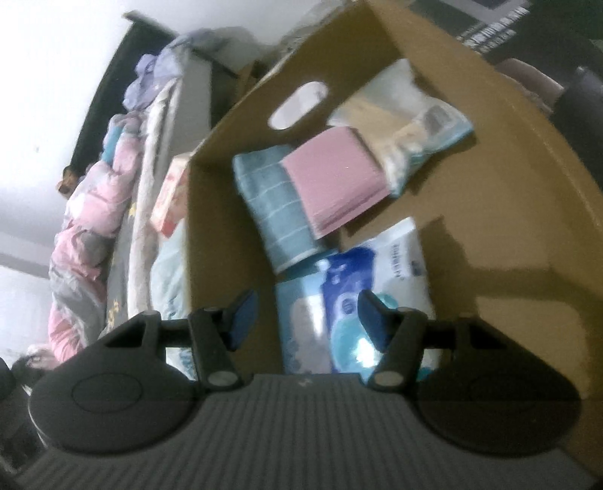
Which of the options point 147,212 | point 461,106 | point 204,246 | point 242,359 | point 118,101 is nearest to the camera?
point 461,106

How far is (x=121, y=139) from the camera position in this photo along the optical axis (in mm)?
1071

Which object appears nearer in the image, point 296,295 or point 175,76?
point 296,295

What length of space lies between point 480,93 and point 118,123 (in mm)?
1584

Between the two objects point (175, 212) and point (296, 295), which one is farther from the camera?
point (175, 212)

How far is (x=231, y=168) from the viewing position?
1.163 ft

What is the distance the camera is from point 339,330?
0.708 ft

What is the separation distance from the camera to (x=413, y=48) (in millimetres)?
215

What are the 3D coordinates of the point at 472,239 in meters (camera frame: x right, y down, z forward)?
(0.135, 0.006, 0.204)

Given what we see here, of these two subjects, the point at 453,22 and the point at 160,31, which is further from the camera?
the point at 160,31

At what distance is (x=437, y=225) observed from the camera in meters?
0.229

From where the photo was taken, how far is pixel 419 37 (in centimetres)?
17.7

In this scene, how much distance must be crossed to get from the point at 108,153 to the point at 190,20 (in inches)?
39.01

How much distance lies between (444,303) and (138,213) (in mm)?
769

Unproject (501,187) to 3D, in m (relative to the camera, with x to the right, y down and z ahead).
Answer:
(0.162, -0.038, 0.194)

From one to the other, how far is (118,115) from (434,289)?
1.699 m

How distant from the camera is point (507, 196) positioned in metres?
0.189

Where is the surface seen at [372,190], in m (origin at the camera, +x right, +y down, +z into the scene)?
(0.061, -0.039, 0.258)

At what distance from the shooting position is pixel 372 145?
257mm

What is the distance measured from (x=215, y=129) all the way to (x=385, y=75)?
20.2 cm

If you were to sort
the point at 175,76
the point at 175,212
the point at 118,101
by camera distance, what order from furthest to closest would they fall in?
the point at 118,101, the point at 175,76, the point at 175,212

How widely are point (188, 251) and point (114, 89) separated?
1.977 m

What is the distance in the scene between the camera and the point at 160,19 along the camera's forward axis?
120.1 cm
